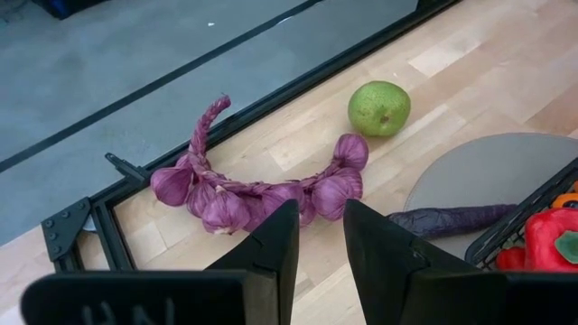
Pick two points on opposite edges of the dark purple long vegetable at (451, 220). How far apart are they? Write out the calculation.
Physical span ~ 3.0 cm
Opposite edges: (451, 208), (452, 235)
Apparent span = sqrt((452 - 451)**2 + (235 - 208)**2) = 27 px
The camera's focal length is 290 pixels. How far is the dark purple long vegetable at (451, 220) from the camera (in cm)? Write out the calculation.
Distance from the camera = focal length * physical span / apparent span = 290 * 3.0 / 27 = 32.2 cm
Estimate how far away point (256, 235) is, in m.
0.07
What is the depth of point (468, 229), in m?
0.33
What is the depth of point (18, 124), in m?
1.78
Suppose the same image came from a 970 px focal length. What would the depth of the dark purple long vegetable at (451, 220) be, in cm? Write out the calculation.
Distance from the camera = focal length * physical span / apparent span = 970 * 3.0 / 27 = 107.8 cm
